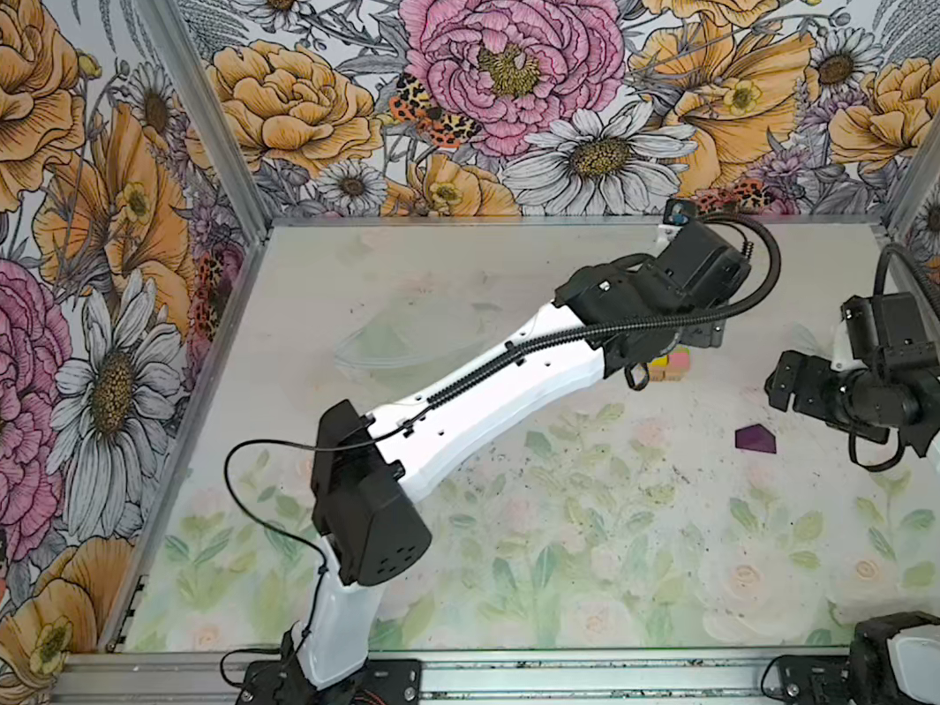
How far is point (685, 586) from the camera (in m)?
0.830
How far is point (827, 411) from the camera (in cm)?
71.5
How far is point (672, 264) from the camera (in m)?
0.576
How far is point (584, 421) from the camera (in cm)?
97.8
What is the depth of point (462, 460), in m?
0.506
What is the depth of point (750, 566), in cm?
84.5
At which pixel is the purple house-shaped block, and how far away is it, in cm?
(751, 437), 96.2 cm
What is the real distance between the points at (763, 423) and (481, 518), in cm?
42.0
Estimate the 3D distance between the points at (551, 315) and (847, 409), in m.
0.346
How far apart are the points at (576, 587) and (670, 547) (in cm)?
13.0
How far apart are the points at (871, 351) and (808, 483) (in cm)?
35.5
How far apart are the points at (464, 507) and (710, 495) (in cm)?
33.3
